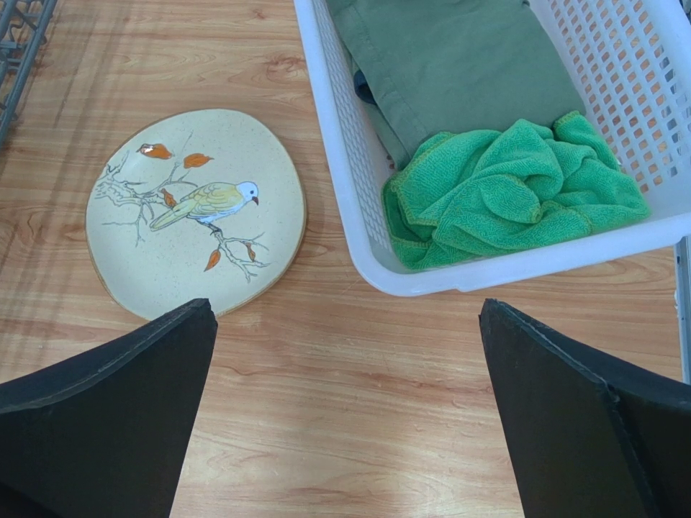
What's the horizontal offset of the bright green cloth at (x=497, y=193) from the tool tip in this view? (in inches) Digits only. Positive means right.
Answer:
4.0
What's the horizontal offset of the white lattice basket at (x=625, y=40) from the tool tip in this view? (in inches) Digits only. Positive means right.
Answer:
8.6
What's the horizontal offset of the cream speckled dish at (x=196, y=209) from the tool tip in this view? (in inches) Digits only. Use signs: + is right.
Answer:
-5.5
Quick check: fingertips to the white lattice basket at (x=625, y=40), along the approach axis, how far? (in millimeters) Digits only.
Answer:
281
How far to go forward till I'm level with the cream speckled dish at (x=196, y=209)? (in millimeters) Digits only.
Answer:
222
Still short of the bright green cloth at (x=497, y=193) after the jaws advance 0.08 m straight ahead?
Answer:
yes
